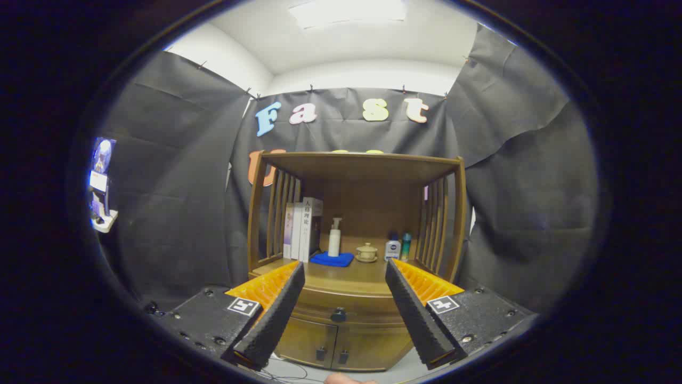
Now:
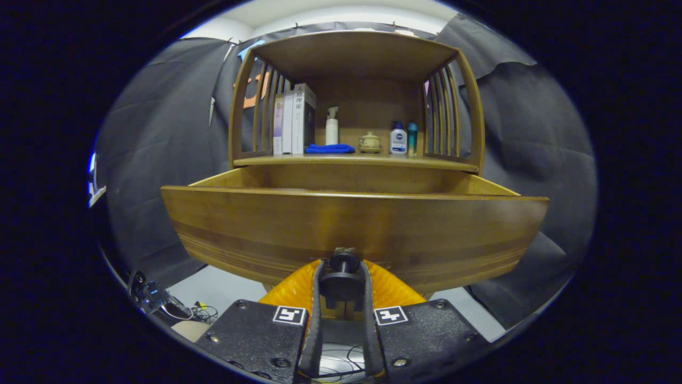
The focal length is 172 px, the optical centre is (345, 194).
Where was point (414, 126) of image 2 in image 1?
[409, 236]
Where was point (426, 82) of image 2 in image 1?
[426, 187]
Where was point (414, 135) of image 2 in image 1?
[408, 243]
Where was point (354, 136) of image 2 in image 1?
[353, 244]
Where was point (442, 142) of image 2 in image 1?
[429, 253]
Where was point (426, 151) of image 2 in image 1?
[417, 257]
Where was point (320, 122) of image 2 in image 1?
[325, 230]
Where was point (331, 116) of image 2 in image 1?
[335, 226]
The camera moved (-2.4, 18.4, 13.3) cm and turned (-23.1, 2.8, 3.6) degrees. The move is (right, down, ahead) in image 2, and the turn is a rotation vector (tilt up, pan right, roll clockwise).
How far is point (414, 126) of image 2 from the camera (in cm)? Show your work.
Same point in image 1: (409, 236)
Lens distortion: too large to triangulate
Depth ≈ 54.3 cm
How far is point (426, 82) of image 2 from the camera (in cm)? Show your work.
Same point in image 1: (426, 187)
Lens distortion: too large to triangulate
Depth ≈ 46.6 cm
